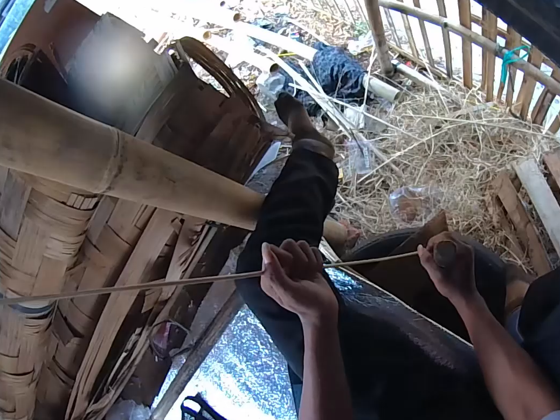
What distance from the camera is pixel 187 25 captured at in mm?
2259

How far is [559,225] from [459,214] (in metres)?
0.35

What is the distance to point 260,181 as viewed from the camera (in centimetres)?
154.4

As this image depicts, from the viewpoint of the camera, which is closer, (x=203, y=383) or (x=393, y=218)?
(x=203, y=383)

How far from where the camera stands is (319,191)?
0.66 m

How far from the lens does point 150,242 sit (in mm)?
641

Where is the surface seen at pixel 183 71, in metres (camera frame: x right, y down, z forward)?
(-0.202, -0.259, 0.583)

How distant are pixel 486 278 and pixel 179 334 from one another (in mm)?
801

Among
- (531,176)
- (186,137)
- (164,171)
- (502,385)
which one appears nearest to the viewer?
(502,385)

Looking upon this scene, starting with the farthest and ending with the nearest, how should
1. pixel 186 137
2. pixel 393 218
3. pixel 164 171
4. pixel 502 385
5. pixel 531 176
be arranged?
pixel 393 218 → pixel 531 176 → pixel 186 137 → pixel 164 171 → pixel 502 385

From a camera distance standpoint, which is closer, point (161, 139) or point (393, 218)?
point (161, 139)

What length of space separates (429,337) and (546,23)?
0.64 meters

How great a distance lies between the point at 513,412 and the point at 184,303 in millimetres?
769

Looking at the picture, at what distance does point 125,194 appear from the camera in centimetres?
41.7

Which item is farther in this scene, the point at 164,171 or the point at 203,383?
the point at 203,383

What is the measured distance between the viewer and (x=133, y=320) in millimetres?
653

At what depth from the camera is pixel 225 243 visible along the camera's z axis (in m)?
0.77

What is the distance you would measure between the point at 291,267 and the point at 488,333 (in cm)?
29.0

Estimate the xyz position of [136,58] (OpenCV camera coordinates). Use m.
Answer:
(-0.506, -0.479, 0.936)

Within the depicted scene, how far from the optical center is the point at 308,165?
2.368 feet

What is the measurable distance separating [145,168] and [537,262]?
3.002ft

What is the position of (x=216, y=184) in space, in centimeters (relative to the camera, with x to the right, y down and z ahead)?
(-10.7, -4.1, 54.7)

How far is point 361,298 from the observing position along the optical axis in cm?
59.5
